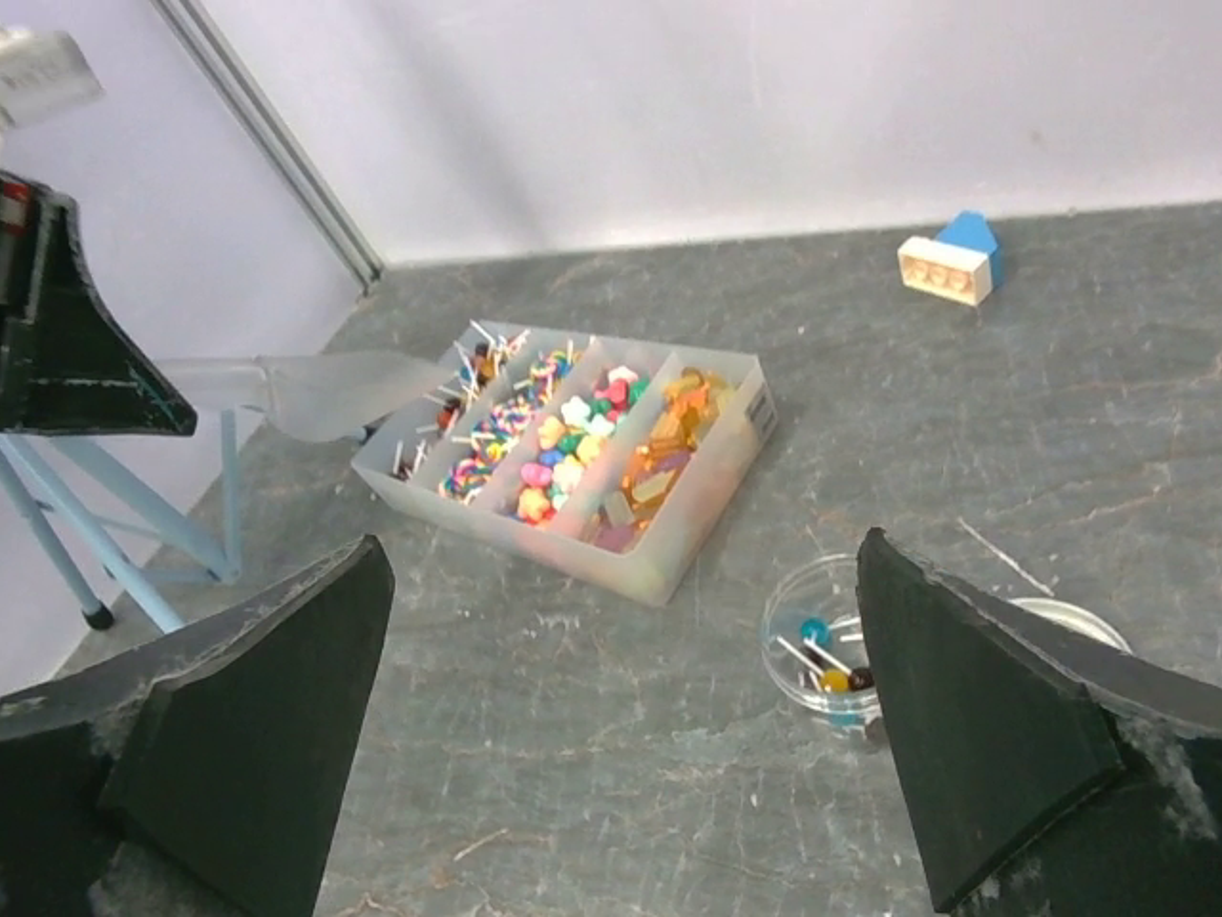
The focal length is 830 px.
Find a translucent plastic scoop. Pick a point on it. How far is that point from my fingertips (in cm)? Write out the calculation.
Where the fingertips would meet: pixel (621, 554), depth ~ 15.0 cm
Translucent plastic scoop: pixel (327, 392), depth ~ 45.2 cm
Ahead = object depth - fingertip depth = 45.2 - 15.0 = 30.2 cm
Right of the fingertips ~ -16.4 cm
Down from the fingertips ~ -5.5 cm
Distance = sqrt(ahead**2 + right**2 + down**2) = sqrt(30.2**2 + (-16.4)**2 + (-5.5)**2) = 34.8 cm
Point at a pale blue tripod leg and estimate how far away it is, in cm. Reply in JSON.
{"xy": [96, 612], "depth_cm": 71.3}
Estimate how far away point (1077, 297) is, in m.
0.552
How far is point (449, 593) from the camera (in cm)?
59.2
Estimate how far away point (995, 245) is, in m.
0.571
